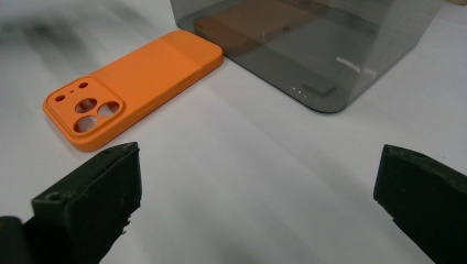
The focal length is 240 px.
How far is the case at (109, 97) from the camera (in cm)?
21.4
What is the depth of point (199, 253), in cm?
12.7
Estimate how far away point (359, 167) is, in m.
0.155
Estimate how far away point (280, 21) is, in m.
0.166
